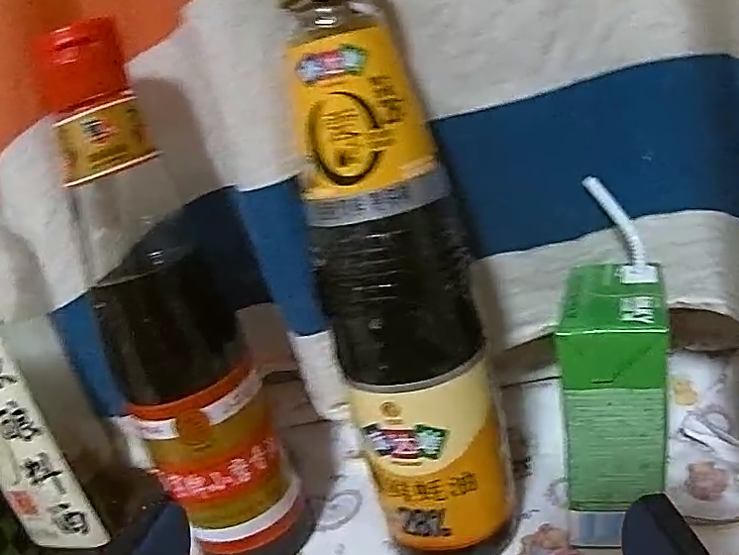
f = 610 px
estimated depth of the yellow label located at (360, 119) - 18 cm
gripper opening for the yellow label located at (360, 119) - 4 cm
